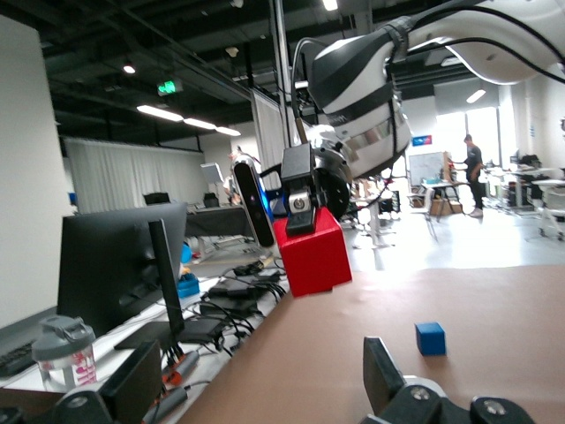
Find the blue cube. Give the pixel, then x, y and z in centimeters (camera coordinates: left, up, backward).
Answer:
(430, 338), at (-29.9, -25.4, -70.2)

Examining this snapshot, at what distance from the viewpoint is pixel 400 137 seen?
0.457m

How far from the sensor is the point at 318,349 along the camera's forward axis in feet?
2.637

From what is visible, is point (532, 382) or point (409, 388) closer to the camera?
point (409, 388)

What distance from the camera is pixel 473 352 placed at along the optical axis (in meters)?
0.710

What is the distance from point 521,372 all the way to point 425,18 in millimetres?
630

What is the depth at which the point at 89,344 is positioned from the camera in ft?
2.028

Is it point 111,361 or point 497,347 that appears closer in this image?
point 497,347

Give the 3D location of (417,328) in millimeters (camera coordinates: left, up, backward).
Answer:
(-285, -243, -736)

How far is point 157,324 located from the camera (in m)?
1.064

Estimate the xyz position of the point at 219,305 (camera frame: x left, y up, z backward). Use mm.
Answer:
(211, -286, -1095)

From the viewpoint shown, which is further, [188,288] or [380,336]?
[188,288]

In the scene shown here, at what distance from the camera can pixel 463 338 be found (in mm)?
774

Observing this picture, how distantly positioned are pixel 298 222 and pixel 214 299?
3.093ft

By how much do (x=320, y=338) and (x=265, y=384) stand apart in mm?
224

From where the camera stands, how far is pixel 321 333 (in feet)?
2.920

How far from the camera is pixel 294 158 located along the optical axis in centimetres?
37.8

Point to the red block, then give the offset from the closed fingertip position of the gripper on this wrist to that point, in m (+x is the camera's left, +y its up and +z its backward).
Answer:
(312, 252), offset (-0.032, 0.032, -0.118)

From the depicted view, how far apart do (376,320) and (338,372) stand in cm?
28.0
